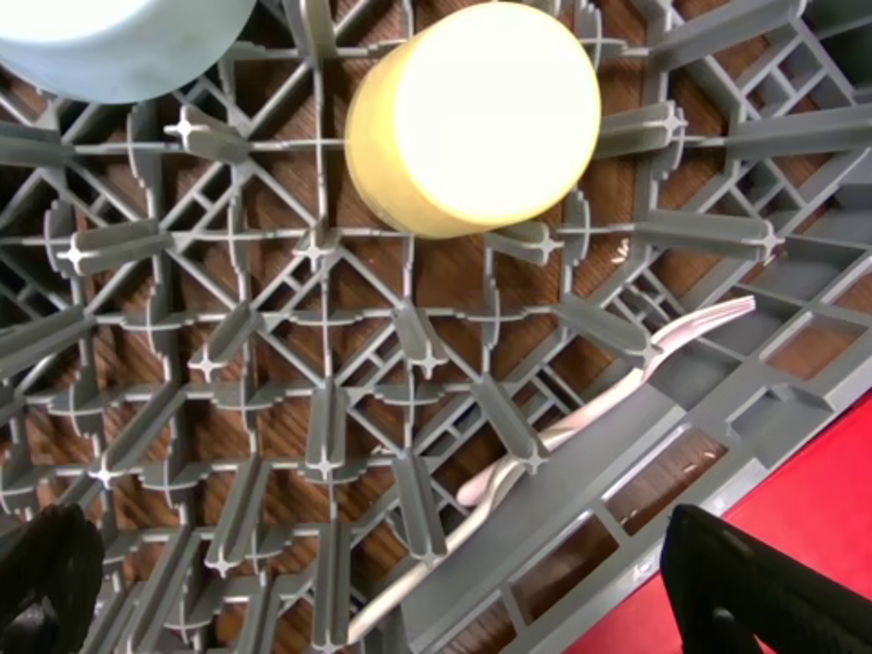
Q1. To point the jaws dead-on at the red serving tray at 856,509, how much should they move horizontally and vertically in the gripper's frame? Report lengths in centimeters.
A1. 25.8 centimeters to the right, then 15.5 centimeters down

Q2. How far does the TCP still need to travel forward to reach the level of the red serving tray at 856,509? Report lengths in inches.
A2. approx. 6.7 inches

